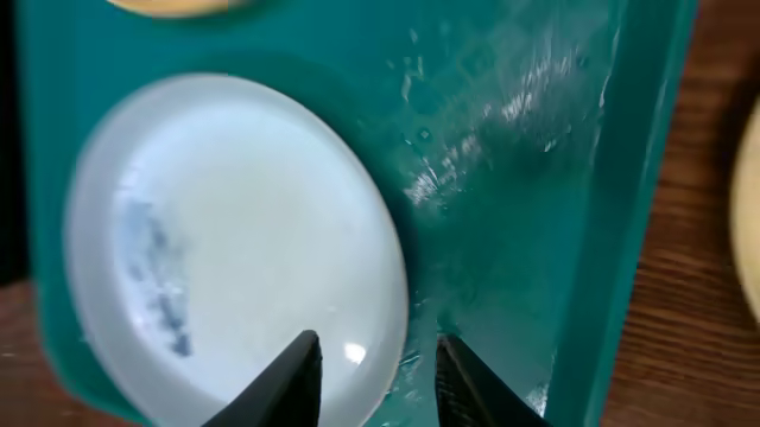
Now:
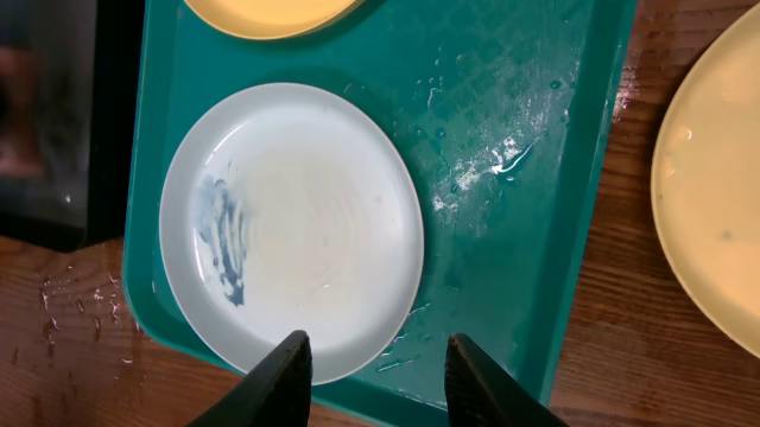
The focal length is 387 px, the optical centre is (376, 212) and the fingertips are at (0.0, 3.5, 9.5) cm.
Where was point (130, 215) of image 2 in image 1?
[40, 253]
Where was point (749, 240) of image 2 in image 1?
out of view
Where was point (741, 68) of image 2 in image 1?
out of view
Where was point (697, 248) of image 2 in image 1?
out of view
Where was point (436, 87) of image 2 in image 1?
[414, 71]
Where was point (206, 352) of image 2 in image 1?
[141, 415]
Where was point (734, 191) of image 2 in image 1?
out of view
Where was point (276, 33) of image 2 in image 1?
[187, 8]
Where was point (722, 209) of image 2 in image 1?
out of view
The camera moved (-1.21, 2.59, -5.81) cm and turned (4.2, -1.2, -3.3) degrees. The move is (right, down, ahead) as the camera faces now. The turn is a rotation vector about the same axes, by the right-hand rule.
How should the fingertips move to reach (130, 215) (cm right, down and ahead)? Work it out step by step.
Match in image 1: (40, 253)
Lens distortion: small
Corrected for the turn = (40, 253) rotated by (-4.2, 1.2, 3.3) degrees = (49, 262)
Disparity in x = 49 - 130 = -81 px
Pixels from centre = 49 - 376 = -327 px
Depth = (focal length * move right - pixels from centre * move ahead) / disparity = (387 * (-1.21) - (-327) * (-5.81)) / (-81) = (-468.27 - 1899.87) / (-81) = -2368.14 / (-81) = 29.2 cm
Right of the camera: about -18.8 cm
Down from the camera: about 0.2 cm
Offset = (right, down, depth) - fingertips = (-18.8, 0.2, 29.2) - (0.0, 3.5, 9.5) = (-18.8, -3.3, 19.7) cm
Would closing now pinch that exact spot? no
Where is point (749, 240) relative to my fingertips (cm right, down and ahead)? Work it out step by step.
Match in image 1: out of view, so can't triangulate
Depth: about 17.4 cm
Right of the camera: about 17.0 cm
Down from the camera: about 1.3 cm
Offset = (right, down, depth) - fingertips = (17.0, 1.3, 17.4) - (0.0, 3.5, 9.5) = (17.0, -2.2, 7.9) cm
Would closing now pinch that exact spot? no
